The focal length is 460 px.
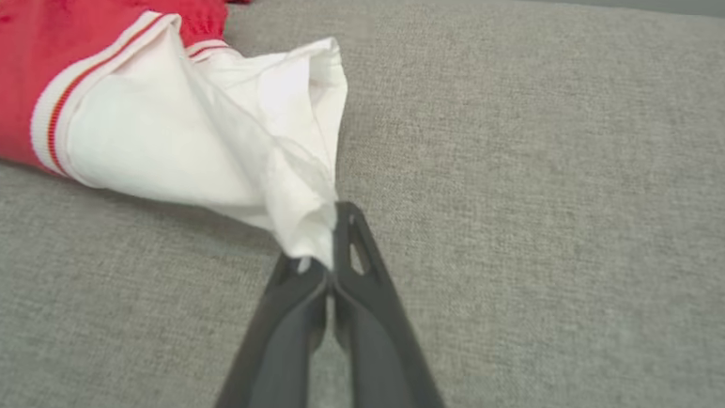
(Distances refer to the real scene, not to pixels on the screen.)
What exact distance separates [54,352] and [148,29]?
114 mm

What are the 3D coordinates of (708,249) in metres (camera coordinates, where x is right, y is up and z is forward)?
(0.114, -0.015, 0.163)

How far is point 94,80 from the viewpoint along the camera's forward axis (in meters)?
0.147

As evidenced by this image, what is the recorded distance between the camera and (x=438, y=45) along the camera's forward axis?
21.7cm

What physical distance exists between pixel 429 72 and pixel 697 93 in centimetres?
11.1

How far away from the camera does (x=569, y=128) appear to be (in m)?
0.188

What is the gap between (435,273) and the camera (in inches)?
6.04

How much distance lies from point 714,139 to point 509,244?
10.0 cm

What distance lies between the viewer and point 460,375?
138 mm

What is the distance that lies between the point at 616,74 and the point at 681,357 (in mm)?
121

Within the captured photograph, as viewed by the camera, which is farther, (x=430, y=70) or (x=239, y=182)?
(x=430, y=70)

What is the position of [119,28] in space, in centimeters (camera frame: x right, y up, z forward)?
(-9.2, 6.6, 16.2)

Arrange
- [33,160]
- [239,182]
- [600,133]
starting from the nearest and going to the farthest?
[239,182]
[33,160]
[600,133]

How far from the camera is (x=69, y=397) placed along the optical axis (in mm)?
129

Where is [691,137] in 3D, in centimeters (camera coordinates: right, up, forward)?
(12.7, 2.6, 18.8)

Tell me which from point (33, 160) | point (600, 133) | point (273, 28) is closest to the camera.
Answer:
point (33, 160)

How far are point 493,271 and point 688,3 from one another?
0.389 m

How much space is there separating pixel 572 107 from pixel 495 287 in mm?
89

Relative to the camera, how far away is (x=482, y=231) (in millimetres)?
162

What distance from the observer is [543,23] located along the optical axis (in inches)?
9.11

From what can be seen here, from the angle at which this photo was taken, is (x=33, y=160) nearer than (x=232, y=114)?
No

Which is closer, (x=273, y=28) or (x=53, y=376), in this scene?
(x=53, y=376)

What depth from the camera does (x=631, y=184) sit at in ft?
0.574
